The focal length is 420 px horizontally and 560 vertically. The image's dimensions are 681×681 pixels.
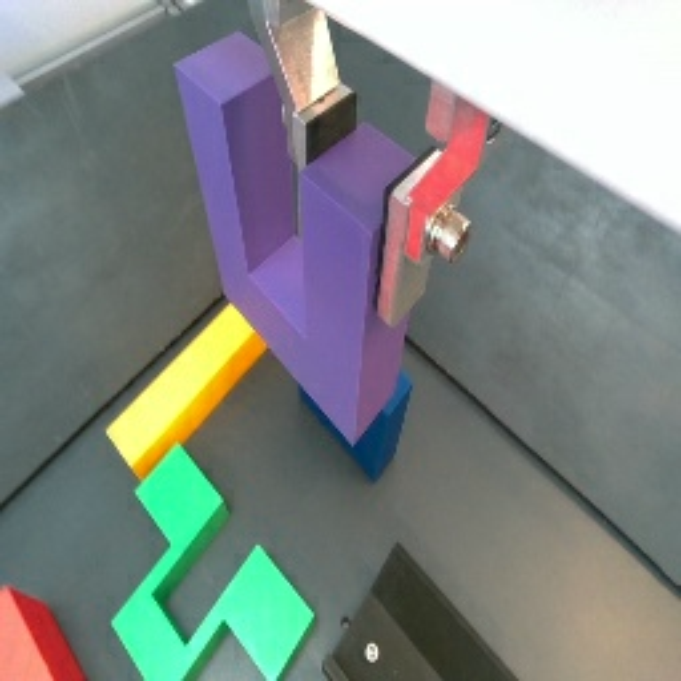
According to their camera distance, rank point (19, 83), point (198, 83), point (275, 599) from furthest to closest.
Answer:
point (19, 83)
point (275, 599)
point (198, 83)

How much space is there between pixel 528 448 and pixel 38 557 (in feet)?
1.455

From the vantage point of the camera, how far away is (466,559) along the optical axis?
1.161 ft

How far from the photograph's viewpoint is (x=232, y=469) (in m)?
0.386

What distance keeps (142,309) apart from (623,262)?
43.7 cm

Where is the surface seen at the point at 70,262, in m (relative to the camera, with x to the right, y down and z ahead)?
(-0.242, -0.057, 0.381)

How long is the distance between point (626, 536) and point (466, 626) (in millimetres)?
175

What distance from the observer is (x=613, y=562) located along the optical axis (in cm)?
35.5

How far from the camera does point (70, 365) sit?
0.384 meters

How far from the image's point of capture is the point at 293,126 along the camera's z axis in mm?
137

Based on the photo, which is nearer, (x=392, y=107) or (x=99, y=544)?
(x=99, y=544)

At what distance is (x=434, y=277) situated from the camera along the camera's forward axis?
0.426 m

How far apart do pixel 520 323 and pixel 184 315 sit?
339 millimetres

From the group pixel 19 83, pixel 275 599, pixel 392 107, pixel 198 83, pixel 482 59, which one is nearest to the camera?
pixel 482 59

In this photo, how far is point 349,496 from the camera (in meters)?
0.377

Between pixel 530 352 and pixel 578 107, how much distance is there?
357 mm

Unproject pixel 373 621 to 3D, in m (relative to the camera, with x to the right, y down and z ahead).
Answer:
(0.033, 0.164, 0.327)

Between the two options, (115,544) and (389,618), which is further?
(115,544)

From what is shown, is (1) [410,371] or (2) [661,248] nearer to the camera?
(2) [661,248]

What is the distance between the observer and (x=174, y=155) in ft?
1.410

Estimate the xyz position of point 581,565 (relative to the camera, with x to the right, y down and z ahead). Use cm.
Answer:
(21.3, 14.2, 35.3)

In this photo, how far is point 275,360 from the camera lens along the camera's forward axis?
43.9cm

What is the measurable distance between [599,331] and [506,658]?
0.706 ft
